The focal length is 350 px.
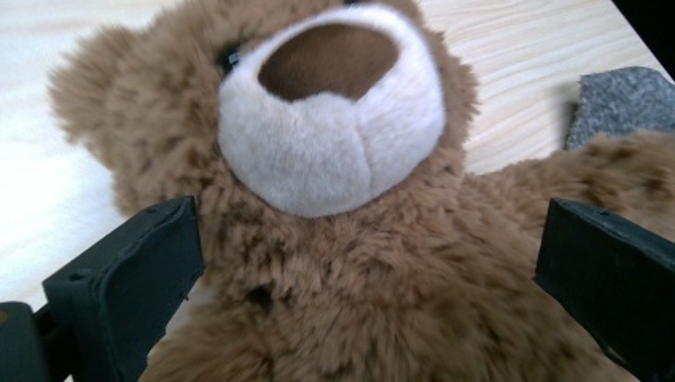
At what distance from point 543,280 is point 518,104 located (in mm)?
219

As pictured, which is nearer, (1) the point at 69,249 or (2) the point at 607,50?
(1) the point at 69,249

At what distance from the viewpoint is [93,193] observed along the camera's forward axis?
16.6cm

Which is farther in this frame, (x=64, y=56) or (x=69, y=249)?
(x=64, y=56)

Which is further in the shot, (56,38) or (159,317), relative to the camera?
(56,38)

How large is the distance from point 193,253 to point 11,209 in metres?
0.132

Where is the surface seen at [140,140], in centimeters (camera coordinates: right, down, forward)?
(-5.4, -1.4, 9.4)

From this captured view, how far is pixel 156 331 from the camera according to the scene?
6.8cm

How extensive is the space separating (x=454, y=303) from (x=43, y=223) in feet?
0.583

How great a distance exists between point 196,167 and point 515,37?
29.6 centimetres

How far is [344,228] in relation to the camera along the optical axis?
108mm

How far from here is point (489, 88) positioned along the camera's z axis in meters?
0.263

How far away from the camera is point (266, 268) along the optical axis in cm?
10.8

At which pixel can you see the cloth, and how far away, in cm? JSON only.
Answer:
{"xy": [626, 104], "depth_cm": 24.8}

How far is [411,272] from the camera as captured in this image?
0.091 metres

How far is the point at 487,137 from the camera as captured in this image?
0.806 ft

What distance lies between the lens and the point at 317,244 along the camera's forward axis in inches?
4.24

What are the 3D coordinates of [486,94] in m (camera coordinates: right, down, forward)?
(0.112, -0.073, 0.260)
